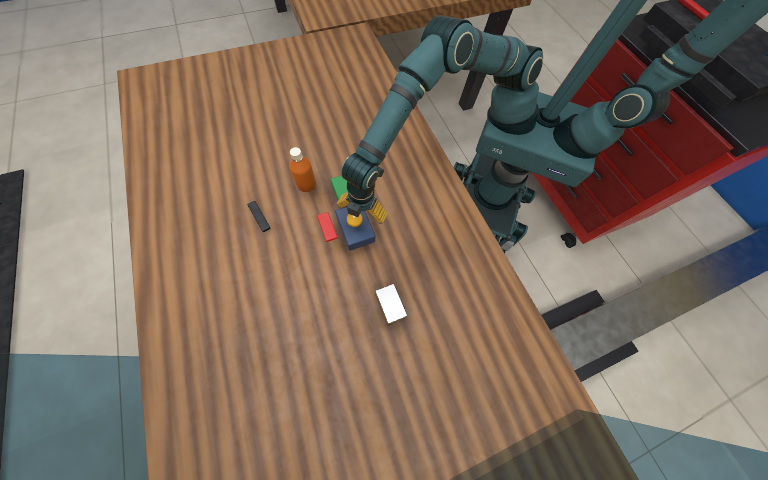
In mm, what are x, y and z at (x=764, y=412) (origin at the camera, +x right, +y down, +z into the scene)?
(2083, 944, 1561)

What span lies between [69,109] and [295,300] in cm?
271.9

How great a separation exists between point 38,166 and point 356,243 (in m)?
2.549

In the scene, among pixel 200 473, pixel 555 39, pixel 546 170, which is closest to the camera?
pixel 200 473

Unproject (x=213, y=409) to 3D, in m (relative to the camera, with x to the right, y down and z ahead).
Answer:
(-0.434, 0.432, 0.726)

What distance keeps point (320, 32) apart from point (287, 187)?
85.6cm

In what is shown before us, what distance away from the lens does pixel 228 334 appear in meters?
0.798

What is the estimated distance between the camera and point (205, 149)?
1.039 metres

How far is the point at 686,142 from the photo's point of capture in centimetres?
113.0

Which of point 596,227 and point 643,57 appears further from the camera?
point 596,227

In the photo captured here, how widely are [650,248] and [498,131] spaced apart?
1743 mm

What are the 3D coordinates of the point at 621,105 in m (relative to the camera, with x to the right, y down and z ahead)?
(0.677, -0.383, 0.812)

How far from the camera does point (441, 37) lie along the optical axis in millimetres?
590

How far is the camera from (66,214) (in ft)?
5.928

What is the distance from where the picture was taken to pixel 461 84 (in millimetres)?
2456

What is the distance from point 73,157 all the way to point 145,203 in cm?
176.7

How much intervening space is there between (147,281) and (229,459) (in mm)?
545

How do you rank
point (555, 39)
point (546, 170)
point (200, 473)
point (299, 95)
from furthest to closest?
1. point (555, 39)
2. point (299, 95)
3. point (546, 170)
4. point (200, 473)

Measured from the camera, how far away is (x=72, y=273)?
5.463 feet

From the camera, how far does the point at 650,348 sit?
1.664 metres

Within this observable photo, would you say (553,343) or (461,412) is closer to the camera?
(461,412)

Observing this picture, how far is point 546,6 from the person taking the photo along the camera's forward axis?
2.984m
